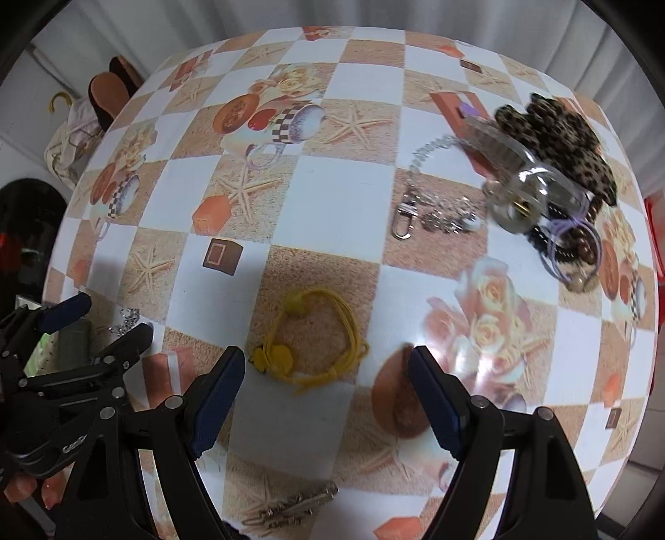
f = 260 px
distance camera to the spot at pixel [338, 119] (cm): 16.3
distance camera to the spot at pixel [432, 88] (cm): 16.2
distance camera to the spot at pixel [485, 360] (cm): 12.0
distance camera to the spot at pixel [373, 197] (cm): 14.7
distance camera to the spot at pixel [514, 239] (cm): 13.1
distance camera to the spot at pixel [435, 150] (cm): 14.9
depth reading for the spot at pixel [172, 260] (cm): 15.6
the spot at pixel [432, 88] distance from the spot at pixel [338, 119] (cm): 9.9
